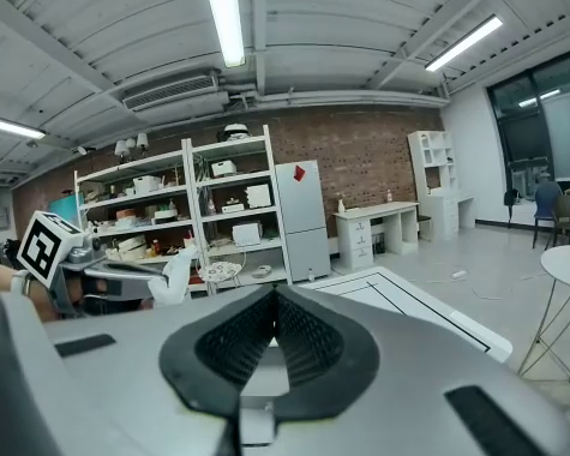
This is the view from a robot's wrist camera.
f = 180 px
Distance of pixel (x=151, y=106) from the lens?
About 1.75 meters.

Find the distance between pixel (x=237, y=108) and pixel (x=315, y=273).
Roughly 2.61 meters in a straight line.

Is the camera closer to pixel (x=327, y=77) than to pixel (x=185, y=106)?
No

Okay, pixel (x=333, y=162) versus pixel (x=315, y=273): which one's closer to the camera?
Pixel (x=315, y=273) sits closer.

Tell me the distance between the camera and pixel (x=237, y=108).
Maybe 2.31 meters.

What's the depth to pixel (x=250, y=130)?
It's about 2.52 meters away.

